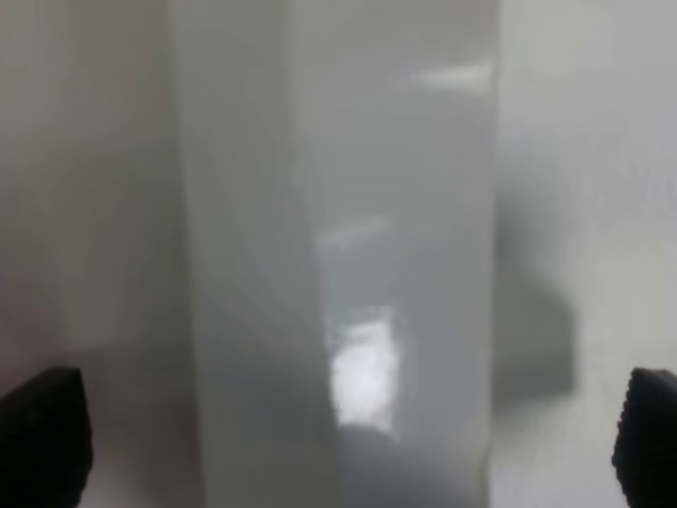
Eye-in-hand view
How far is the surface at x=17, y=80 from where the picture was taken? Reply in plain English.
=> The estimated depth of the surface at x=17, y=80 from the camera is 12.5 cm.
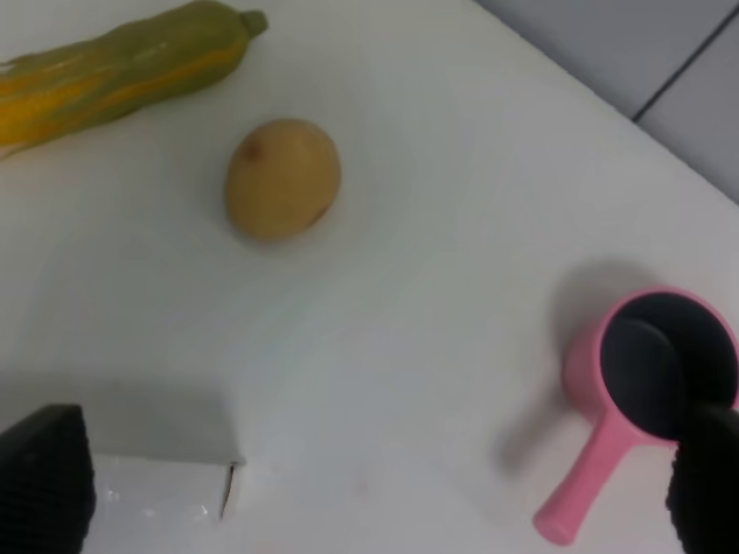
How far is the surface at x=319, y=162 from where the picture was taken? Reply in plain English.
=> The estimated depth of the surface at x=319, y=162 from the camera is 40.6 cm.
